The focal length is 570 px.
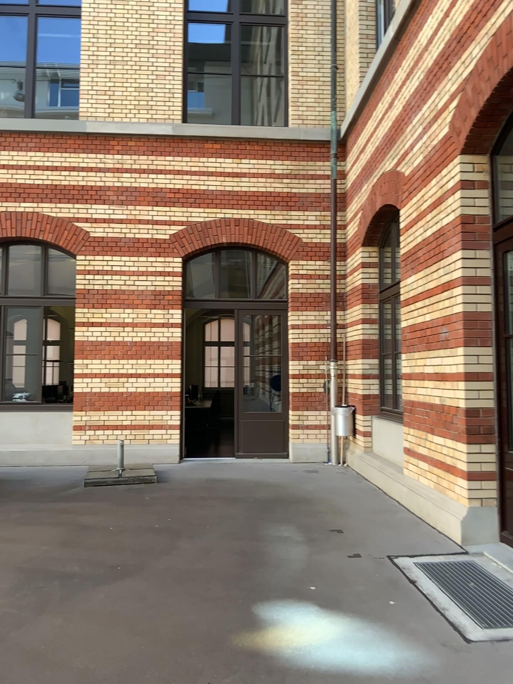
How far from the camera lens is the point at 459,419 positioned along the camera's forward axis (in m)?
4.78

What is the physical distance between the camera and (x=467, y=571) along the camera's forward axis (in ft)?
12.6

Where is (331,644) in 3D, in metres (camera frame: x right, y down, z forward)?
(0.37, 1.53, 2.87)

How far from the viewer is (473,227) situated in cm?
466

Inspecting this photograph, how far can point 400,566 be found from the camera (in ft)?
13.0

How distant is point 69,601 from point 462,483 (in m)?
3.15

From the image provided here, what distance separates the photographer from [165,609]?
332 cm

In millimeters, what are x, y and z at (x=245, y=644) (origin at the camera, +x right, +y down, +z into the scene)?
(-60, 1542, 2893)

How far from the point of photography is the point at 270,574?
3.86 metres

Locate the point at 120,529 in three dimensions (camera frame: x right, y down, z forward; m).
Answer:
(-1.18, 1.62, 4.90)

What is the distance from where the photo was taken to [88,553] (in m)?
4.29

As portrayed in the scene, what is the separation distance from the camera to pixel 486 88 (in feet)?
13.8

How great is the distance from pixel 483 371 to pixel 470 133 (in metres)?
1.92

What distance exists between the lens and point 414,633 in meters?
2.97

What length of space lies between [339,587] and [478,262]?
8.92 ft
